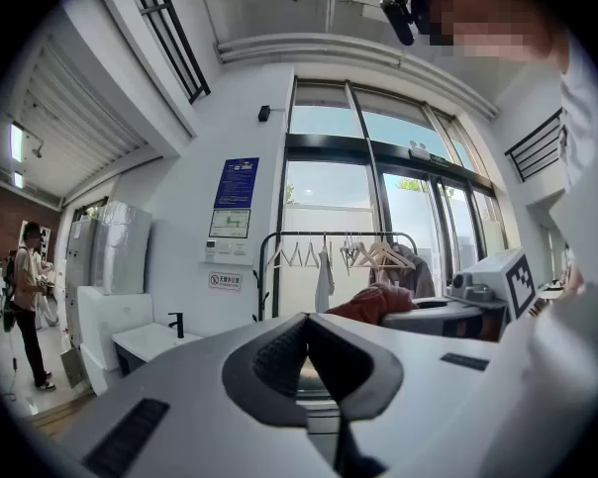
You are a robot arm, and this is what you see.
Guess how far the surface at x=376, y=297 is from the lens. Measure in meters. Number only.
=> 0.136
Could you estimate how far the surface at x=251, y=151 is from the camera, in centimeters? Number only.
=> 114.8
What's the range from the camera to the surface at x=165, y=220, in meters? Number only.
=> 1.083
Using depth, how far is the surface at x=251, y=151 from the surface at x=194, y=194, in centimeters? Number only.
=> 61.3
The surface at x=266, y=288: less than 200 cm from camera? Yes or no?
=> yes
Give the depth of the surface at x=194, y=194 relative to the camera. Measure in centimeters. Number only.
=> 112.2
